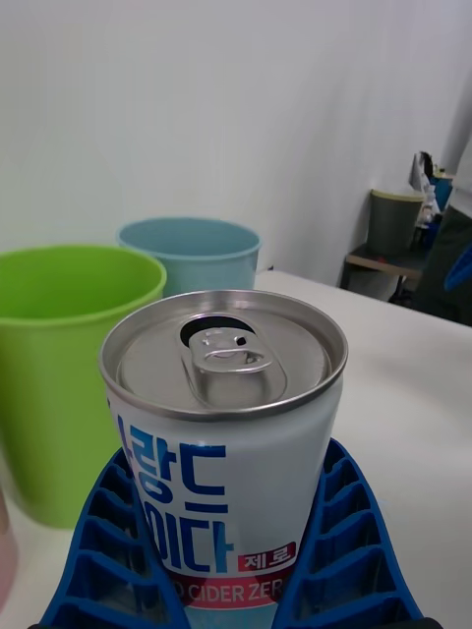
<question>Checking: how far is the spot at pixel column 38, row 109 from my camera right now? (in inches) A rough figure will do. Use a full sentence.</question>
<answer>The estimated depth of the spot at pixel column 38, row 109 from the camera is 16 inches.</answer>
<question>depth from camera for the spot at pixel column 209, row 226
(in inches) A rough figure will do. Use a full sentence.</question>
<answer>From the viewpoint of this photo, the spot at pixel column 209, row 226 is 20 inches away.</answer>
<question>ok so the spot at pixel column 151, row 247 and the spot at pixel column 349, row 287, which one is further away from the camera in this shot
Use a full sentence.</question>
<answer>Measured from the camera, the farther of the spot at pixel column 151, row 247 and the spot at pixel column 349, row 287 is the spot at pixel column 349, row 287.</answer>
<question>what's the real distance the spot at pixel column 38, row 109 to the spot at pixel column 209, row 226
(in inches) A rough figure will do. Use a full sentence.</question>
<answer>The Euclidean distance from the spot at pixel column 38, row 109 to the spot at pixel column 209, row 226 measures 9 inches.</answer>
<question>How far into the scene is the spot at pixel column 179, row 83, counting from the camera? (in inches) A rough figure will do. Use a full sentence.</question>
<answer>Measured from the camera, the spot at pixel column 179, row 83 is 22 inches away.</answer>
